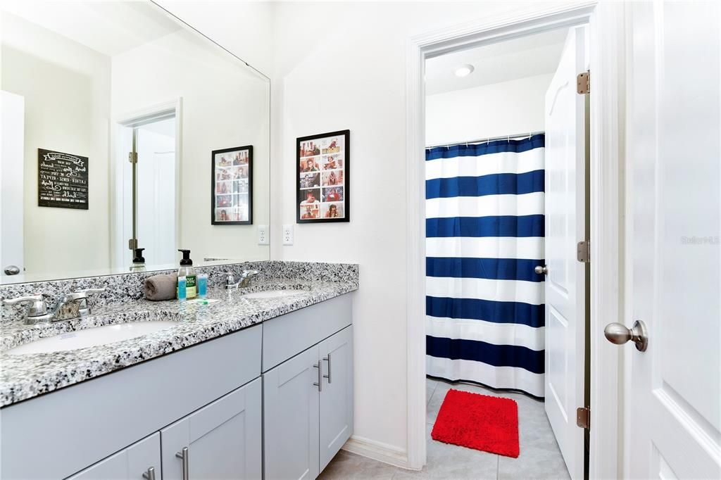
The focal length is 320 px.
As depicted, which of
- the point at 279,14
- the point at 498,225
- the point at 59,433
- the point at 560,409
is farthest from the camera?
the point at 498,225

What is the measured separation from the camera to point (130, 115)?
1.27 m

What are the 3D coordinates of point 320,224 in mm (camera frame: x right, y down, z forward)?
(-229, -86, 1821)

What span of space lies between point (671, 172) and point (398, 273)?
1.16 metres

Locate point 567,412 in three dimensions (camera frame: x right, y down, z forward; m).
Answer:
(0.98, 0.82, 1.53)

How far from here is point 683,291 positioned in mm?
510

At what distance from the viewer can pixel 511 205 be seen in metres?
2.47

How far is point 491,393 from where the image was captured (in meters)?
2.41

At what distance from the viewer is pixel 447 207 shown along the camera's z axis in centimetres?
267

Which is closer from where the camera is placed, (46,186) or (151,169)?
(46,186)

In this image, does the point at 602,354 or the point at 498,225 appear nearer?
the point at 602,354

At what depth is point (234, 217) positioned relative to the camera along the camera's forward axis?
5.83 feet

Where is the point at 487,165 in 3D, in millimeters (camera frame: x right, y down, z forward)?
(1006, -588, 2549)

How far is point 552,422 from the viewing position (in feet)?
6.08

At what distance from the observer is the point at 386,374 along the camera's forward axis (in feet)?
5.41

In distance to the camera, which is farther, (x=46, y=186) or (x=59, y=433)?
(x=46, y=186)

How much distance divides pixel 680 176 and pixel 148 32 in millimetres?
1804

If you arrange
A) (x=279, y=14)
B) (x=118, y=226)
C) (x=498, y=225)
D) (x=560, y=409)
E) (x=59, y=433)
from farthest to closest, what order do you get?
(x=498, y=225) > (x=279, y=14) > (x=560, y=409) > (x=118, y=226) > (x=59, y=433)

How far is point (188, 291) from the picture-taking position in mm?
1281

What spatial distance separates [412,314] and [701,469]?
115cm

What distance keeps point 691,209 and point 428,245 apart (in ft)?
7.41

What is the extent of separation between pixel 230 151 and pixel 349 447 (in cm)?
172

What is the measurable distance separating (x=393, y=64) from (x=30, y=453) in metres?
1.82
